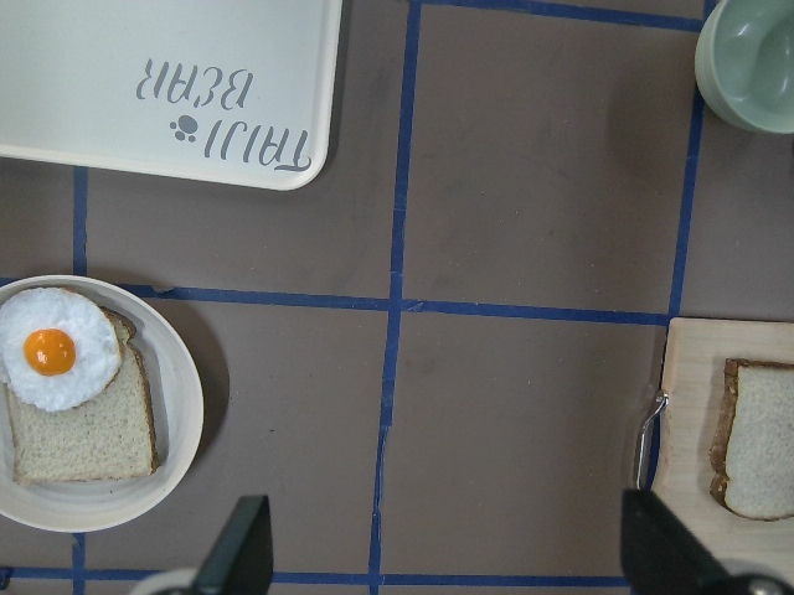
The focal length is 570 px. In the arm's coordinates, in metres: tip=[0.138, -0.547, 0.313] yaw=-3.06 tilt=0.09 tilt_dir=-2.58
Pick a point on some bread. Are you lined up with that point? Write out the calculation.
Bread: pixel (753, 439)
Going straight down, the gripper lands at: (386, 348)
Offset right in the image ≈ 0.309 m
Offset up in the image ≈ -0.083 m
Image right, in the arm's axes = (cos(yaw), sin(yaw)) = (cos(-3.06), sin(-3.06)) = (-0.997, -0.082)
Image up, in the arm's axes = (-sin(yaw), cos(yaw)) = (0.082, -0.997)
Move = offset right × image right + offset up × image up = 0.309 × (-0.997, -0.082) + (-0.083) × (0.082, -0.997) = (-0.315, 0.057) m
New position = tip + move = (0.138, -0.547) + (-0.315, 0.057) = (-0.177, -0.490) m
Length of the move = √((-0.315)² + 0.057²) = 0.320 m
Lined up (within 0.02 m)? 0.320 ≥ 0.02, so no
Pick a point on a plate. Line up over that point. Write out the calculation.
Plate: pixel (78, 507)
Going straight down, the gripper lands at: (386, 348)
Offset right in the image ≈ -0.247 m
Offset up in the image ≈ -0.121 m
Image right, in the arm's axes = (cos(yaw), sin(yaw)) = (cos(-3.06), sin(-3.06)) = (-0.997, -0.082)
Image up, in the arm's axes = (-sin(yaw), cos(yaw)) = (0.082, -0.997)
Move = offset right × image right + offset up × image up = -0.247 × (-0.997, -0.082) + (-0.121) × (0.082, -0.997) = (0.236, 0.141) m
New position = tip + move = (0.138, -0.547) + (0.236, 0.141) = (0.374, -0.406) m
Length of the move = √(0.236² + 0.141²) = 0.275 m
Already lined up (within 0.02 m)? 0.275 ≥ 0.02, so no
